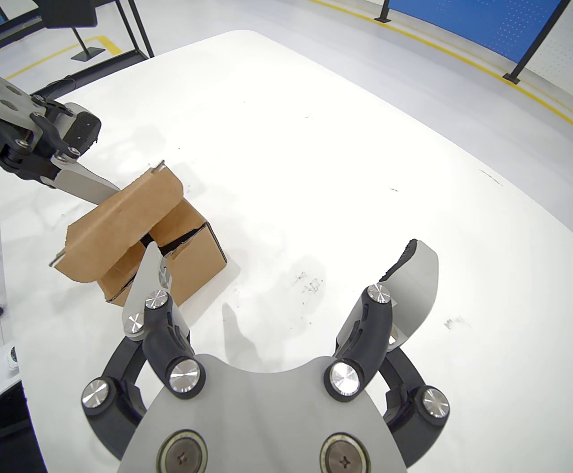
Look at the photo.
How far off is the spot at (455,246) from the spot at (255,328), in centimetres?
around 23.5 cm

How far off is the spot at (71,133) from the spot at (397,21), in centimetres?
around 311.8 cm

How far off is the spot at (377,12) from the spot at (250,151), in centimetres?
around 307.0 cm

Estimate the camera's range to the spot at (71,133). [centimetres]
around 21.8 cm

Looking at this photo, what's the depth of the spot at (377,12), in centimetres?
around 205.0 cm

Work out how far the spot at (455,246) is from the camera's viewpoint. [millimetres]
around 229 mm

